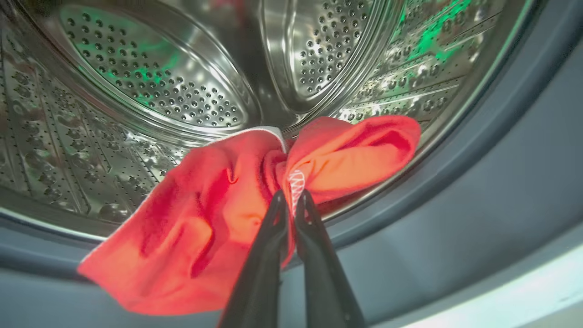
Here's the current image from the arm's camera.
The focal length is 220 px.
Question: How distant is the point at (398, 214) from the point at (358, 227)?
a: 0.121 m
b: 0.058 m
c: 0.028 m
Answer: c: 0.028 m

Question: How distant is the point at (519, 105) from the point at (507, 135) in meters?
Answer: 0.013 m

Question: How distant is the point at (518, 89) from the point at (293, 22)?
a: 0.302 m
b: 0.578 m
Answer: a: 0.302 m

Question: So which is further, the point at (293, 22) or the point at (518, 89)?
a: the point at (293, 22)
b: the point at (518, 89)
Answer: a: the point at (293, 22)

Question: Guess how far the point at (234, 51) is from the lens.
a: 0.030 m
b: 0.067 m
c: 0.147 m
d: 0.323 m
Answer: d: 0.323 m

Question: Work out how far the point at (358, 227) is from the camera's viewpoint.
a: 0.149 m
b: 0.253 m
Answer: a: 0.149 m

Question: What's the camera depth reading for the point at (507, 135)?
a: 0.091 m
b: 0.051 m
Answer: a: 0.091 m

